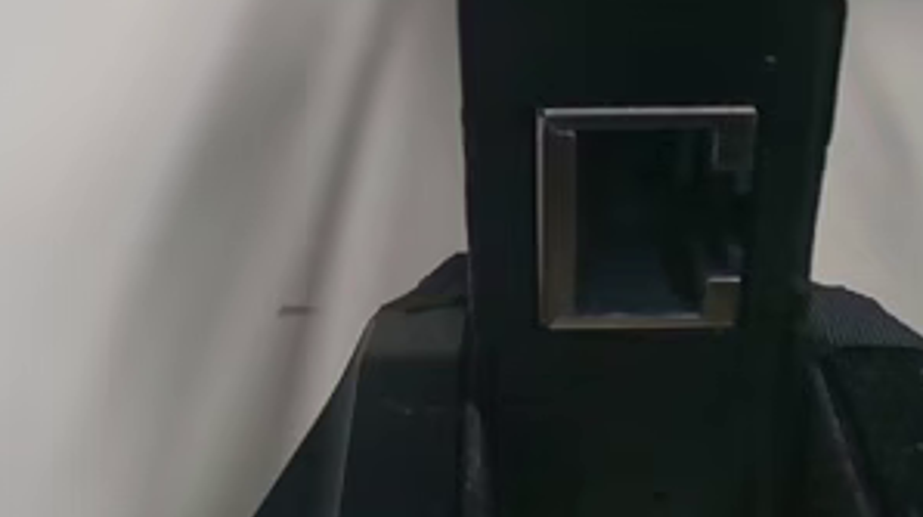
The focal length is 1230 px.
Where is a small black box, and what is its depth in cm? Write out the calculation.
Location: (651, 1)
Edge pixels: (472, 243), (809, 243)
Size in pixels = 809 - 472 = 337 px
Physical size ~ 2.0 cm
Distance from the camera = focal length * physical size / size in pixels = 1230 * 2.0 / 337 = 7.3 cm
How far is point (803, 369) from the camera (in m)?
0.076
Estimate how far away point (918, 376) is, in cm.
7.6
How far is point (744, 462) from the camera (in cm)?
7.7
